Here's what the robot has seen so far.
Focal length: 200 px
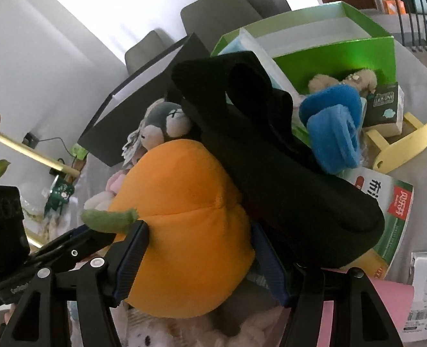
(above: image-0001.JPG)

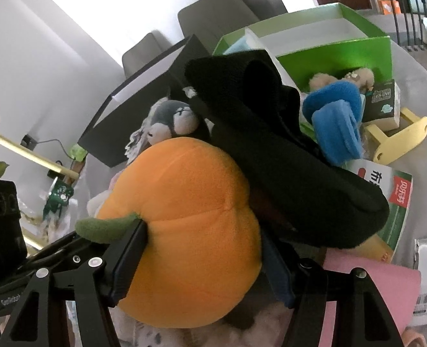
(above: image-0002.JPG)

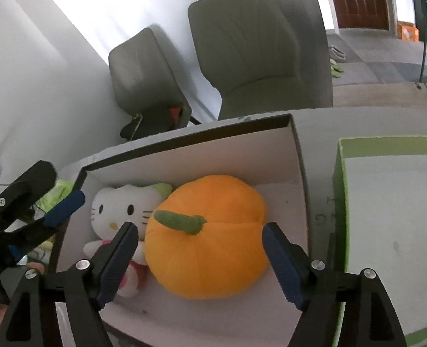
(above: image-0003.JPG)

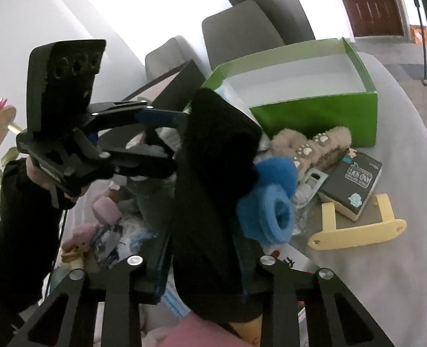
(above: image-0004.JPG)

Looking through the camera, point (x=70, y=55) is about 4.4 in away.
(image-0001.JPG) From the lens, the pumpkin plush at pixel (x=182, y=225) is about 4.2 in away.
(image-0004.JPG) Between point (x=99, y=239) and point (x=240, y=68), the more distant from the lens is point (x=240, y=68).
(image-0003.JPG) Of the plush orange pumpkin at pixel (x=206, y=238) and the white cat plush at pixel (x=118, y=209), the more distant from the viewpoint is the white cat plush.
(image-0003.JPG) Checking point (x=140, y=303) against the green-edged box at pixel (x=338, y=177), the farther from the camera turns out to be point (x=140, y=303).
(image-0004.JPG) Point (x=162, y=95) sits 12.0 in from the camera.
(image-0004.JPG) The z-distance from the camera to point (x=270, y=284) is 2.6 in.
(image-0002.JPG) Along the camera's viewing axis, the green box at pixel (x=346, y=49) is 5.9 in out.
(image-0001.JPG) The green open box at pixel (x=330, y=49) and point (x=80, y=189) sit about 26.2 in from each other.
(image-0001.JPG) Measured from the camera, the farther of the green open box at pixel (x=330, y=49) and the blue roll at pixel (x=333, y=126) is the green open box.
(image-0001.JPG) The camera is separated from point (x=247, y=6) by 30.3 in.
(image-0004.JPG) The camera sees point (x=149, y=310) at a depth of 7.1 in.
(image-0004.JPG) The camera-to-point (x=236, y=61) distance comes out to 14.9 in.
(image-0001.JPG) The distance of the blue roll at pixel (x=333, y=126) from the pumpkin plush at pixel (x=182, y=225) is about 4.2 in.
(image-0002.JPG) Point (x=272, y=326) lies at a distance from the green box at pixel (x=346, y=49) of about 10.3 in.
